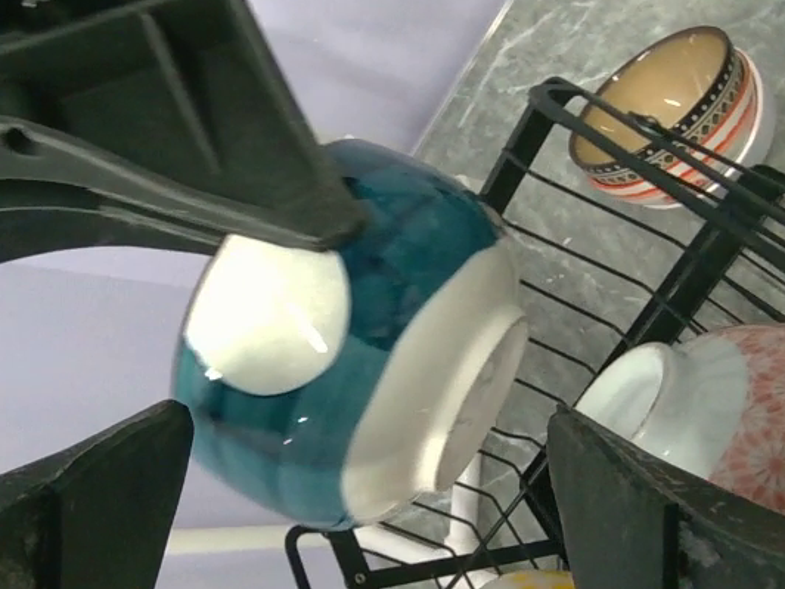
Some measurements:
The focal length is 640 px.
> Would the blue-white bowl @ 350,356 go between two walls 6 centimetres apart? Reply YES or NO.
NO
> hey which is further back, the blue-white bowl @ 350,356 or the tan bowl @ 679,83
tan bowl
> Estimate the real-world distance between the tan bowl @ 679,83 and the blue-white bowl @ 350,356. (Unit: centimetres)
36.7
